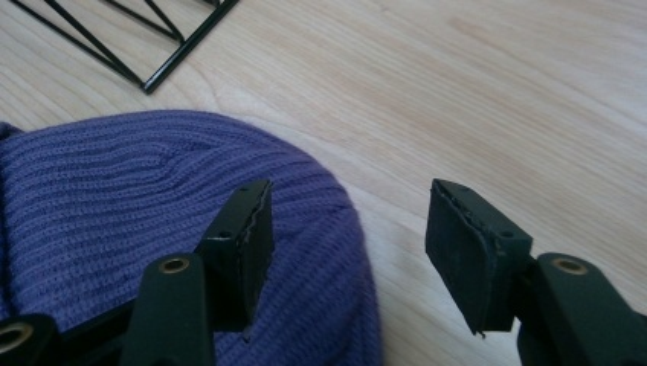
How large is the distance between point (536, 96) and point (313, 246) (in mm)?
127

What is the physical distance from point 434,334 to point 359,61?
0.130 m

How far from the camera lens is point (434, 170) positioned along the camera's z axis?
0.146 meters

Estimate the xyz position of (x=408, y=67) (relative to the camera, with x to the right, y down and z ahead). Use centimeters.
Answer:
(4.3, -5.8, 16.4)

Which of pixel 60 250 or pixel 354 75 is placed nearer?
pixel 60 250

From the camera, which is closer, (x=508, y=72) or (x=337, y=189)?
(x=337, y=189)

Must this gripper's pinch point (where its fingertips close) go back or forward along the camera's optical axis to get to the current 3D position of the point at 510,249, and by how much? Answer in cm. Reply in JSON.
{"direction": "back", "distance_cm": 4.5}

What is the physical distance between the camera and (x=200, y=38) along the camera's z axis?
18.3 cm

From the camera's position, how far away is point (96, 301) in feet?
0.344

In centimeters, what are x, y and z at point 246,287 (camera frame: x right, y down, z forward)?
(-1.7, 2.3, 7.3)

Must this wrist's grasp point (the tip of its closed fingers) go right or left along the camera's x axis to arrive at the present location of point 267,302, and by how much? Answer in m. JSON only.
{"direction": "left", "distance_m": 0.025}

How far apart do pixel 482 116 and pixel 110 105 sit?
0.189 meters

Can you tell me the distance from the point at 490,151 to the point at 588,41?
77 millimetres

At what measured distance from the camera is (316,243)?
106 millimetres

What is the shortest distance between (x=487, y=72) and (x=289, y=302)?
5.53 inches

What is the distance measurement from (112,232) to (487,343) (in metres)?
0.145

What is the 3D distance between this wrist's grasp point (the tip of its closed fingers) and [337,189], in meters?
0.012

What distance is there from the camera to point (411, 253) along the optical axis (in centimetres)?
13.6

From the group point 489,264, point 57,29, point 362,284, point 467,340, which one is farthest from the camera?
point 57,29

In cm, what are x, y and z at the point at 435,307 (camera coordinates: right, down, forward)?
(4.4, 4.8, 12.9)

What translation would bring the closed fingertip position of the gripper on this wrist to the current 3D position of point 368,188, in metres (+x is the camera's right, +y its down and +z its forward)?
(0.011, -0.006, 0.034)

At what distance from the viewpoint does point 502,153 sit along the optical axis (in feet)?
0.477

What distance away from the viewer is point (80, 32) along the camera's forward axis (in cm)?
19.0

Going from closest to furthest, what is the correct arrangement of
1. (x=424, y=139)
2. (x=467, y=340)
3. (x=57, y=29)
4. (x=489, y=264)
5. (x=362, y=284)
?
1. (x=489, y=264)
2. (x=362, y=284)
3. (x=467, y=340)
4. (x=424, y=139)
5. (x=57, y=29)

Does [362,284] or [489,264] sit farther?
[362,284]

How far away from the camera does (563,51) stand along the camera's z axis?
15.8 cm

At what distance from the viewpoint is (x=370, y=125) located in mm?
156
